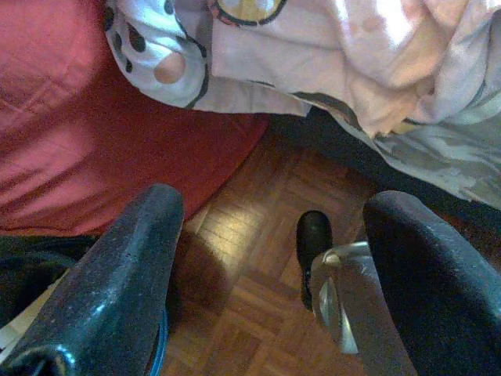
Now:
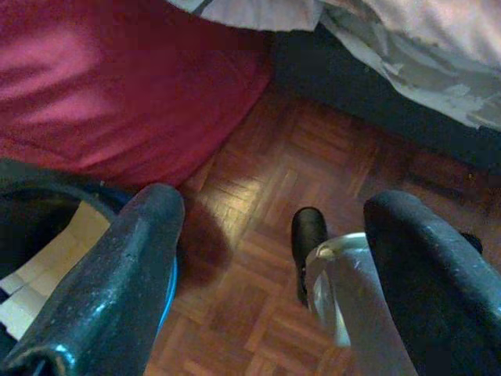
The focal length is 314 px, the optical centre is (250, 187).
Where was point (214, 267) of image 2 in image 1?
[208, 311]
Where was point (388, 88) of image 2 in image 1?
[382, 158]
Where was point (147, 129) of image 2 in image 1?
hidden
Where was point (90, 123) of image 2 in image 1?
[84, 201]
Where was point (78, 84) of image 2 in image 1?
[72, 174]
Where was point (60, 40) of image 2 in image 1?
[54, 143]
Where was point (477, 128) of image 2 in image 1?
[469, 201]
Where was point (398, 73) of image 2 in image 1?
[390, 150]
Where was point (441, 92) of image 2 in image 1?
[434, 170]
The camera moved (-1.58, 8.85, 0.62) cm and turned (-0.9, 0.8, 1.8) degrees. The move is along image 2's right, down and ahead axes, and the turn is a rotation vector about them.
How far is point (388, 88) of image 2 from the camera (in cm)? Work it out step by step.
Match in image 1: (382, 158)
Lens distortion: small
With the camera's turn undone = (382, 158) rotated by (0.9, -0.8, -1.8) degrees = (376, 149)
Parallax in y = 149 − 88 = 61 px
Pixels from centre = 149 − 187 = -38 px
Depth = (focal length × move down − pixels from centre × move ahead) ÷ parallax = (314 × 8.85 − (-38) × 0.62) ÷ 61 = (2778.9 − (-23.56)) ÷ 61 = 2802.46 ÷ 61 = 45.9 cm
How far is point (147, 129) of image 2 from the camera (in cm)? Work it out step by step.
Match in image 1: hidden, so can't triangulate
Depth by eye ≈ 42.4 cm
